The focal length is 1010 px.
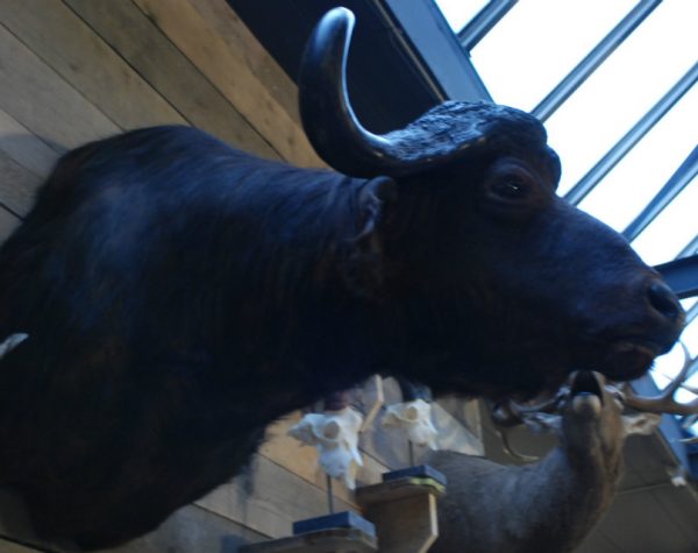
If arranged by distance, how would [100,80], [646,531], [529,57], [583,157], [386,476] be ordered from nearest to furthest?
[100,80], [386,476], [529,57], [583,157], [646,531]

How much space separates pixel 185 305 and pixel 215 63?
777 millimetres

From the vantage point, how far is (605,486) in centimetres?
294

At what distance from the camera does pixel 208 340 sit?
1289mm

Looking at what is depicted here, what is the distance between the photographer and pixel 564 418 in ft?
9.99

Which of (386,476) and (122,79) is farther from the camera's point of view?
(386,476)

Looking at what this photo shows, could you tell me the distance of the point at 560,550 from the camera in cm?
284

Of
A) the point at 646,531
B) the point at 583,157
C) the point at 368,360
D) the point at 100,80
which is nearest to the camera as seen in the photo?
the point at 368,360

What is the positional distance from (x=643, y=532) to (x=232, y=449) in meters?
6.27

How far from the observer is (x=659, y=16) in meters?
4.48

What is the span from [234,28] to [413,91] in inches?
22.1

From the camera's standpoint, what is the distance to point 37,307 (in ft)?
4.22

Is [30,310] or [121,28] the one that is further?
[121,28]

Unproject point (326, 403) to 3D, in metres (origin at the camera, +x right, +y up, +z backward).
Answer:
(-0.04, -0.21, -1.67)

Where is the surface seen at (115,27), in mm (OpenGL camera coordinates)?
(-390, 416, -1686)

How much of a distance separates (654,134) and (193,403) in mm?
4421

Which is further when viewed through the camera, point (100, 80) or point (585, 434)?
point (585, 434)

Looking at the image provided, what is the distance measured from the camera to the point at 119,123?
164 cm

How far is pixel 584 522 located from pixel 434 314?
180cm

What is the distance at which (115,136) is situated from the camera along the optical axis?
4.94ft

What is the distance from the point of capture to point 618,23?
4.24 m

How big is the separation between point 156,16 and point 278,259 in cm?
72

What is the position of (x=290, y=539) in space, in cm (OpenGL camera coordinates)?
(-10, -44, -168)
